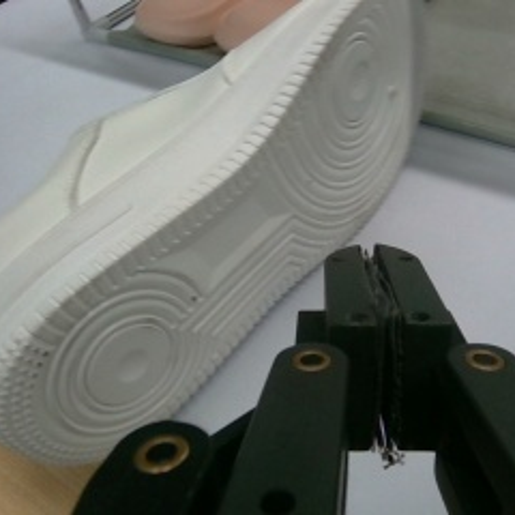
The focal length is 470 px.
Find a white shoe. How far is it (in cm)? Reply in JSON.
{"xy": [207, 192], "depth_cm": 16.7}
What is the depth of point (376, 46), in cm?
21.6
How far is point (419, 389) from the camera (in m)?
0.08
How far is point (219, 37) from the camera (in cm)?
36.5
